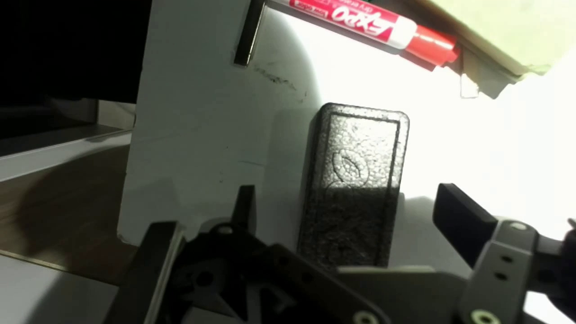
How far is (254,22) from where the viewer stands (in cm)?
21.4

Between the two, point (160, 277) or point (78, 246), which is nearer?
point (160, 277)

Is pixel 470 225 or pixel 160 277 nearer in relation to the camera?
pixel 160 277

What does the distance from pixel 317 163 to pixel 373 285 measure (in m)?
0.123

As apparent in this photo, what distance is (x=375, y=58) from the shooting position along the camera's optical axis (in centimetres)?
20.3

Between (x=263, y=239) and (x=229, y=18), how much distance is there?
0.485 ft

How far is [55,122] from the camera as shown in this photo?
46.01 inches

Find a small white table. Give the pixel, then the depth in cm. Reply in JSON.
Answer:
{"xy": [211, 131], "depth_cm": 22.3}

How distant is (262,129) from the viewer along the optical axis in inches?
8.54

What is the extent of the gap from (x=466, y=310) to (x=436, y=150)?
0.144m

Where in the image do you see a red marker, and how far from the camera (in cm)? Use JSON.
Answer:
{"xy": [359, 22], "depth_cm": 19.3}

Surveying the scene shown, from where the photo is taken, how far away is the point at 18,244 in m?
0.465

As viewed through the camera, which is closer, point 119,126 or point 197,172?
point 197,172

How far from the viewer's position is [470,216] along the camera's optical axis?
129 millimetres

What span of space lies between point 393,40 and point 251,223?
0.134 m

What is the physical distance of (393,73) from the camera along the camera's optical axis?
0.662 feet

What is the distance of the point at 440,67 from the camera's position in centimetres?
19.6

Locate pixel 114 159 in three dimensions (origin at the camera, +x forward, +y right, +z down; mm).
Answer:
(880, -460, -8)

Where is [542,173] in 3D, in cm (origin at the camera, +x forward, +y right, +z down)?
(19.0, 14.7, 0.7)
